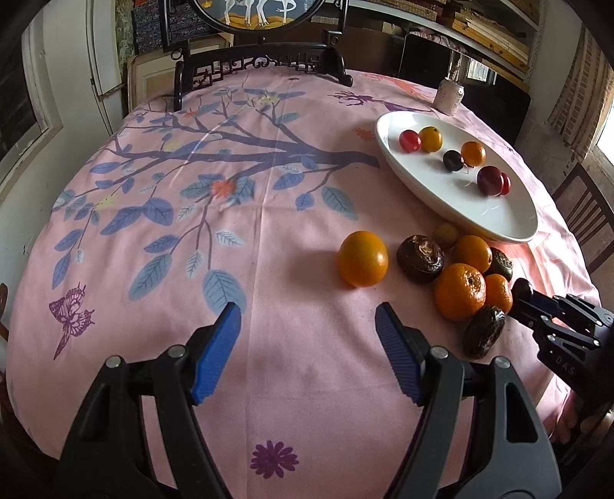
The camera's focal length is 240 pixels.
depth to the lone orange at pixel (362, 258) = 5.7 inches
depth to the surface at (108, 182) = 8.3 inches
depth to the surface at (215, 263) = 6.4 inches
depth to the surface at (193, 144) = 10.2 inches
depth to the surface at (192, 313) = 5.5 inches
depth to the surface at (464, 257) = 6.4 inches
